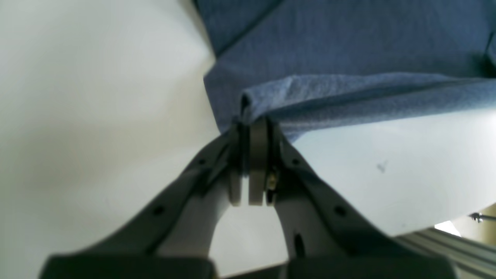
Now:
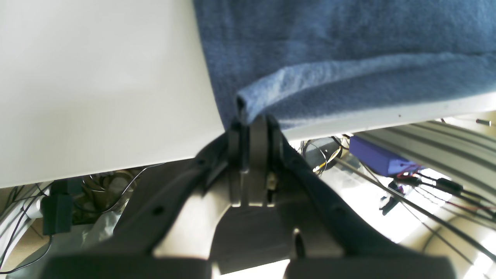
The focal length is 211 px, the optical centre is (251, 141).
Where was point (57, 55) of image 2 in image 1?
[129, 216]
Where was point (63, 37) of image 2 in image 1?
[135, 204]
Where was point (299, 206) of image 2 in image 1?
on the gripper
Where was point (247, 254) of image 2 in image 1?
out of view
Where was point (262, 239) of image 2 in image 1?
out of view
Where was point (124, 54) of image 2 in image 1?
hidden
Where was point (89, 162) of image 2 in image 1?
out of view
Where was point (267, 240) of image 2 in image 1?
out of view
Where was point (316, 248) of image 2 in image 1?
on the gripper
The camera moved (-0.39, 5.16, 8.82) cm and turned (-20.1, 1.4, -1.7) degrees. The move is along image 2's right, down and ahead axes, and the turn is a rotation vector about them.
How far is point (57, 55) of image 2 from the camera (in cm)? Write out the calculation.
In image 1: (129, 216)
Lens distortion: small
With the camera's turn undone = (129, 216) rotated by (20.1, -1.4, 1.7) degrees = (128, 136)
Parallax in y = 136 - 55 = 81 px
Pixels from centre = 136 - 141 = -5 px
Depth = (focal length * move down - pixels from centre * move ahead) / parallax = (211 * 5.16 - (-5) * 8.82) / 81 = (1088.76 - (-44.1)) / 81 = 1132.86 / 81 = 14.0 cm
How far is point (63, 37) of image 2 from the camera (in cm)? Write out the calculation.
In image 1: (135, 204)
Lens distortion: small
With the camera's turn undone = (135, 204) rotated by (20.1, -1.4, 1.7) degrees = (132, 125)
Parallax in y = 125 - 37 = 88 px
Pixels from centre = 125 - 141 = -16 px
Depth = (focal length * move down - pixels from centre * move ahead) / parallax = (211 * 5.16 - (-16) * 8.82) / 88 = (1088.76 - (-141.12)) / 88 = 1229.88 / 88 = 14.0 cm
